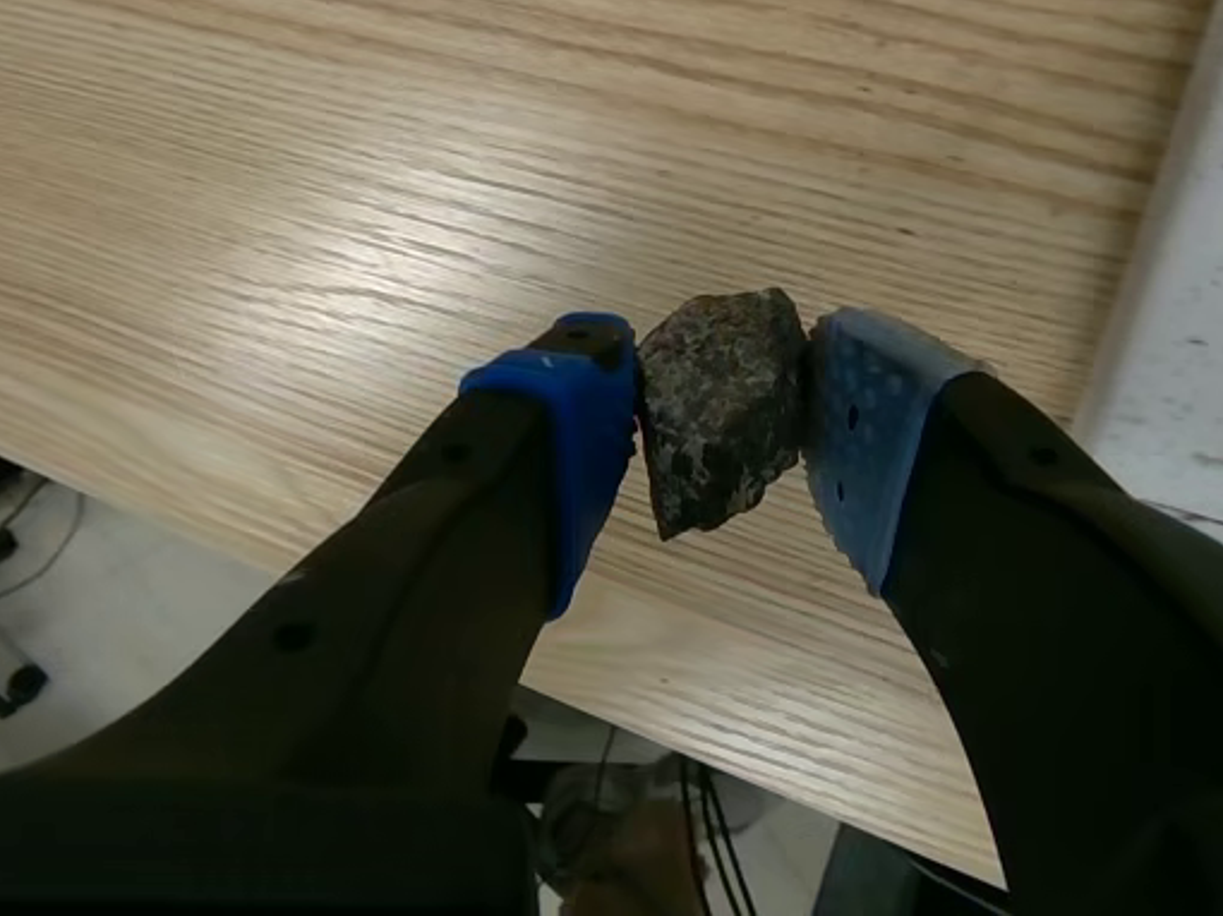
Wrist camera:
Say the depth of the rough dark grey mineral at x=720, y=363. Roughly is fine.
13 cm
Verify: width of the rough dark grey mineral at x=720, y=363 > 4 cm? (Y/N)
N
